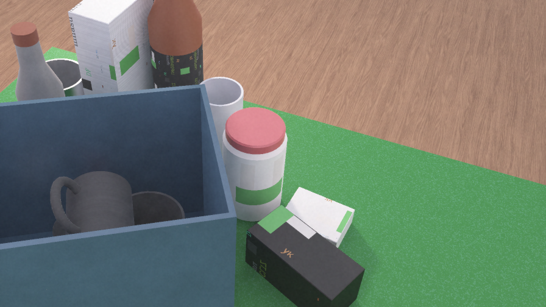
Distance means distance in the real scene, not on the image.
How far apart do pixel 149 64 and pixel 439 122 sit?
1.457 metres

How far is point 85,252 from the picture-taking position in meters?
0.545

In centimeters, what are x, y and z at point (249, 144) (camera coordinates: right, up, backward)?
(-2.9, 1.1, -73.7)

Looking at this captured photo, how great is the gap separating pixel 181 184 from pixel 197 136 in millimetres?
86

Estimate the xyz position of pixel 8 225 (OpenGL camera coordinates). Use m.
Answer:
(-0.339, -0.093, -0.775)

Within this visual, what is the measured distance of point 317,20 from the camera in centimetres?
256.8

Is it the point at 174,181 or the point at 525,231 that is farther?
the point at 525,231

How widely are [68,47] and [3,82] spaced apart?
0.287 m

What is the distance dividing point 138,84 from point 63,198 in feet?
0.707

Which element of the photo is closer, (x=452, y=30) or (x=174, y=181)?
(x=174, y=181)

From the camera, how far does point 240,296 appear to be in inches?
29.56

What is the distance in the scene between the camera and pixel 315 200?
833mm

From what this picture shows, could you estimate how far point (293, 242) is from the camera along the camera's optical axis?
732 mm

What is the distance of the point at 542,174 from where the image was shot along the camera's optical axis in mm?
1981

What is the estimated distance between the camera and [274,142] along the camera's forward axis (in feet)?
2.438

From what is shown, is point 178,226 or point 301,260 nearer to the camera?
point 178,226

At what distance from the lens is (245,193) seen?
2.594ft

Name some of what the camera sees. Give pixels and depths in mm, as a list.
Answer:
- box [301, 262]: 713 mm
- jar [255, 161]: 747 mm
